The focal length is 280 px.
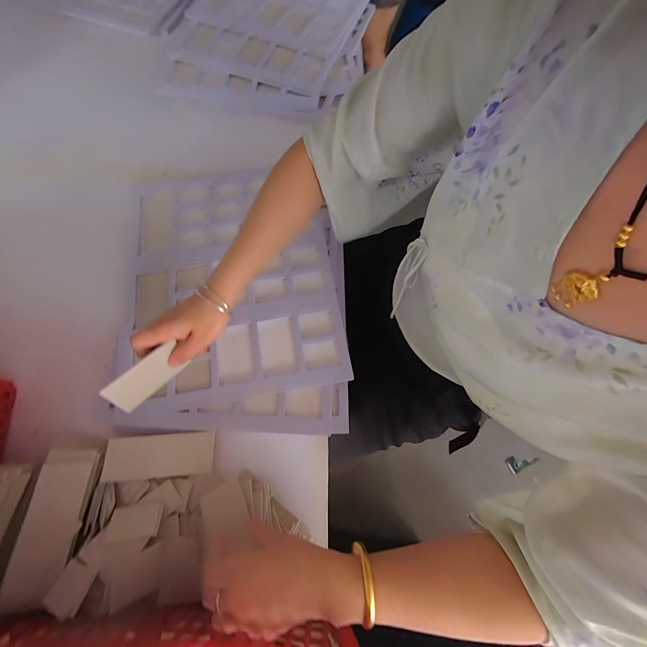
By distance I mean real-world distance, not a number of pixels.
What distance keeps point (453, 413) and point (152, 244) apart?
1.946 ft

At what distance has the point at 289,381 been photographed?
413 millimetres

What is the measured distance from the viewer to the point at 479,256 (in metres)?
0.238

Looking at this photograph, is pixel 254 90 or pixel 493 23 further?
pixel 254 90

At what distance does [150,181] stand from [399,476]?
1301 millimetres

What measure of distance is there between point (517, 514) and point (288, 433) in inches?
12.08

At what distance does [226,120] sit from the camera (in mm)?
606

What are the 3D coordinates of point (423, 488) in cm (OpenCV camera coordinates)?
(40.9, 67.5, 113.3)

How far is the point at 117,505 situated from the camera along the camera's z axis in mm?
358

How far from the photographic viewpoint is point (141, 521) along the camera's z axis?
13.69 inches

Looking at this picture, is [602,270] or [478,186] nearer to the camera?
[602,270]

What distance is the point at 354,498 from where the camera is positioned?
1116 millimetres

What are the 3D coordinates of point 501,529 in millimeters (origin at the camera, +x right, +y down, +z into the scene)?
(187, 215, 289)

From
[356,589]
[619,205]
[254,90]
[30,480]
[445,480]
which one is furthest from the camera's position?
[445,480]

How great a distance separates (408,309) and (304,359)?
176 mm

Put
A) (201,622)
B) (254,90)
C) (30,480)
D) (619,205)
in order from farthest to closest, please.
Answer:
1. (254,90)
2. (30,480)
3. (201,622)
4. (619,205)

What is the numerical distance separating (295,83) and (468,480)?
55.42 inches

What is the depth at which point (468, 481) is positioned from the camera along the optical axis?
1112 millimetres

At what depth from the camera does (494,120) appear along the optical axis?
19.3cm

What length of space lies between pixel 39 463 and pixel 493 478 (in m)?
1.351

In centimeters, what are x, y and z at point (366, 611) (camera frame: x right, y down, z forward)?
(3.8, 25.9, 24.9)

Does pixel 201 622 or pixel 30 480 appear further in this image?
pixel 30 480

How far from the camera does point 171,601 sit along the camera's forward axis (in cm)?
33.3
